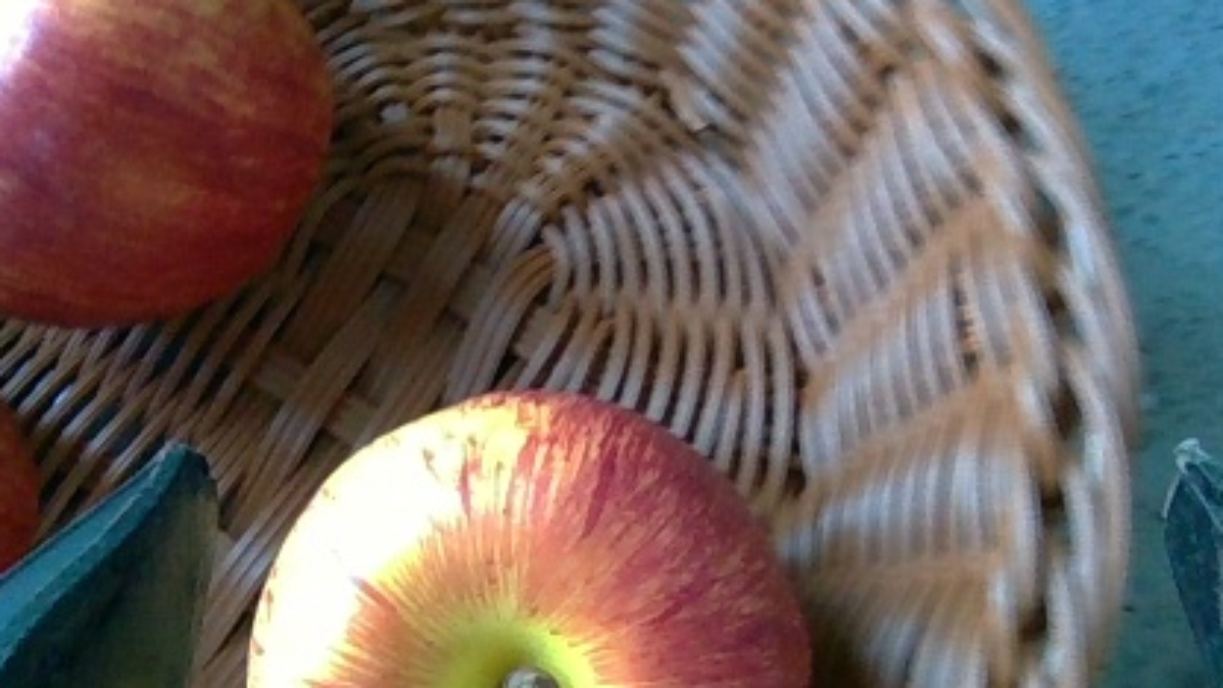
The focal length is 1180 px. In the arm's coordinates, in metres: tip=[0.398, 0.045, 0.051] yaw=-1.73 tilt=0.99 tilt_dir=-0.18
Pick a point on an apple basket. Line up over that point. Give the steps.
Apple basket: at (709, 145)
Spot straight below the gripper: (630, 571)
Offset right in the picture ≈ 0.024 m
Offset up in the picture ≈ 0.097 m
Picture right, in the arm's axes = (cos(yaw), sin(yaw)) = (cos(-1.73), sin(-1.73)) = (-0.159, -0.987)
Picture up, in the arm's axes = (-sin(yaw), cos(yaw)) = (0.987, -0.159)
Move = offset right × picture right + offset up × picture up = 0.024 × (-0.159, -0.987) + 0.097 × (0.987, -0.159) = (0.092, -0.039) m
Goal = tip + move = (0.398, 0.045) + (0.092, -0.039) = (0.490, 0.006) m
Length of the move = √(0.092² + (-0.039)²) = 0.100 m
Lined up before the move (within 0.02 m)? 0.100 ≥ 0.02, so no
